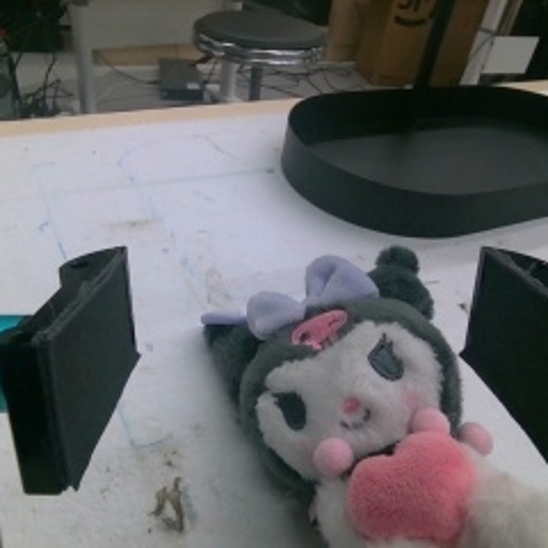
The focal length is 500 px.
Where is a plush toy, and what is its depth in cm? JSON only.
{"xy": [336, 361], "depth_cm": 14.0}
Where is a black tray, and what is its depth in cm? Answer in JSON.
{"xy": [437, 163], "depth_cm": 37.6}
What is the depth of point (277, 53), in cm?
107.4
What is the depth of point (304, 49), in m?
1.114
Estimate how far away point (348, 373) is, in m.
0.138
